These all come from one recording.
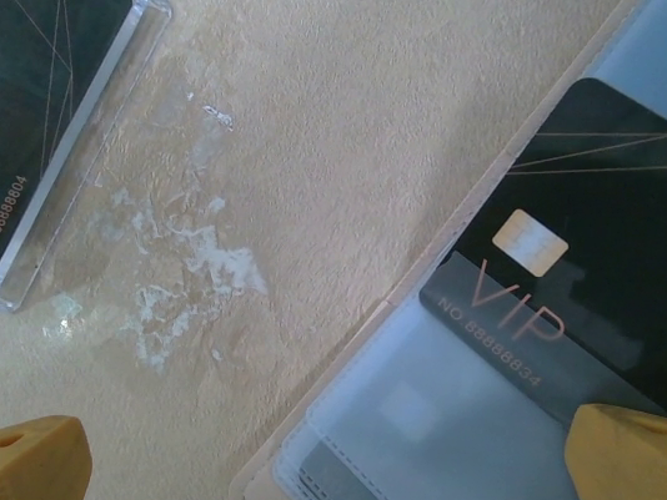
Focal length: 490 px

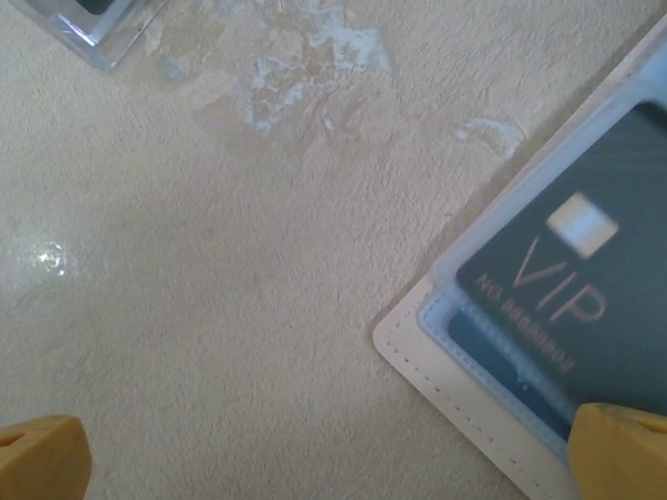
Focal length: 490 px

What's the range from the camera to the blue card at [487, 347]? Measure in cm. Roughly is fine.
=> 10 centimeters
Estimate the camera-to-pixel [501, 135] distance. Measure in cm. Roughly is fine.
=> 12 centimeters
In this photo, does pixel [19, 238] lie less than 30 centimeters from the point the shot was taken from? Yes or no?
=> Yes
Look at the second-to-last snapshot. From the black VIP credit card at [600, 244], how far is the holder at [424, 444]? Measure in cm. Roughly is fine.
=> 5 centimeters
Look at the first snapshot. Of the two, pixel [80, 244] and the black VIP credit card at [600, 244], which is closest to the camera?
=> The black VIP credit card at [600, 244]
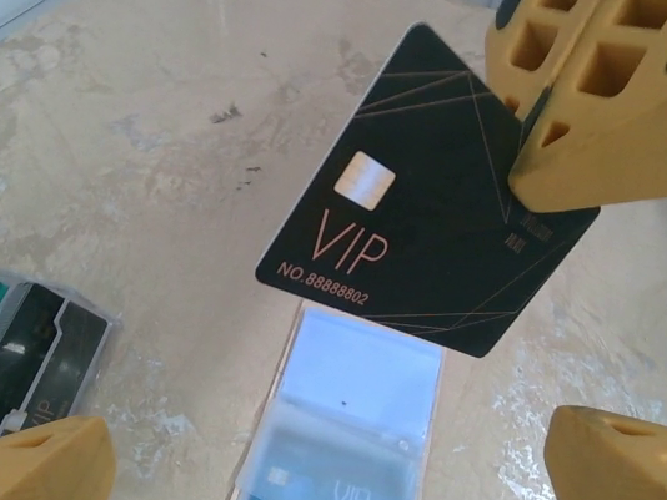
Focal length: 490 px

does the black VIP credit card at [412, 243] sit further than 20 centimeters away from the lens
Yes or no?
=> No
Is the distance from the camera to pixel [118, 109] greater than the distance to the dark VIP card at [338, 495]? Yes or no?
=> Yes
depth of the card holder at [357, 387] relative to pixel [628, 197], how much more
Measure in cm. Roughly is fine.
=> 21 centimeters
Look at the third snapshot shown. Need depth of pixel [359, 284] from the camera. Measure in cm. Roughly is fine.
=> 10 centimeters
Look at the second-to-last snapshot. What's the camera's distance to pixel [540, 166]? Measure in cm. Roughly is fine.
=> 11 centimeters
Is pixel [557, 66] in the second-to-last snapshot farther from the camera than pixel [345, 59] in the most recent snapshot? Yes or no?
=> No
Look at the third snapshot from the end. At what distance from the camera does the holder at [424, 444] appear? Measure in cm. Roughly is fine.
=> 10 centimeters
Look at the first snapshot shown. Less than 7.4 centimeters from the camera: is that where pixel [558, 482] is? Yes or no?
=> No
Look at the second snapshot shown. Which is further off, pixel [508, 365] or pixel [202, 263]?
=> Pixel [202, 263]
